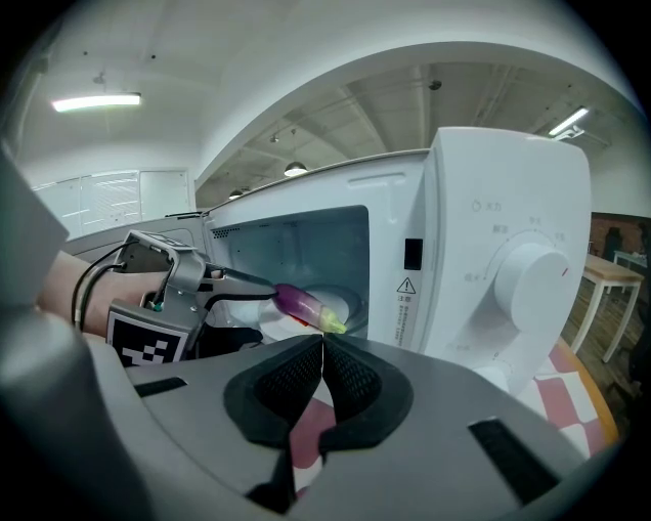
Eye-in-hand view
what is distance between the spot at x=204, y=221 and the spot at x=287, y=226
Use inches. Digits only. 8.8
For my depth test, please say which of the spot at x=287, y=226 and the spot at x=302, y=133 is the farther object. spot at x=302, y=133
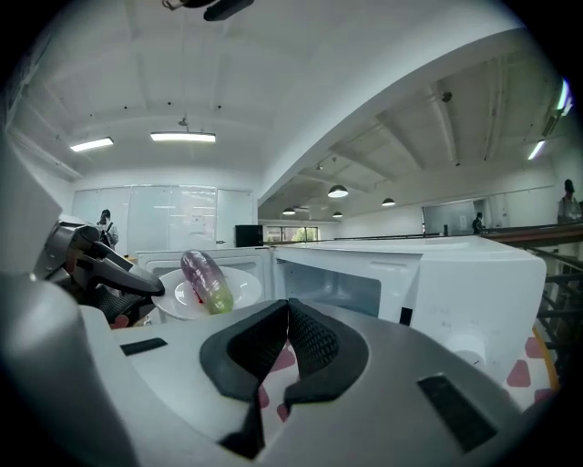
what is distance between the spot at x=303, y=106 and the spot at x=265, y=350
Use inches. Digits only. 102.5
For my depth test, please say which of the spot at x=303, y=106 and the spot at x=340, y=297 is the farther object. spot at x=303, y=106
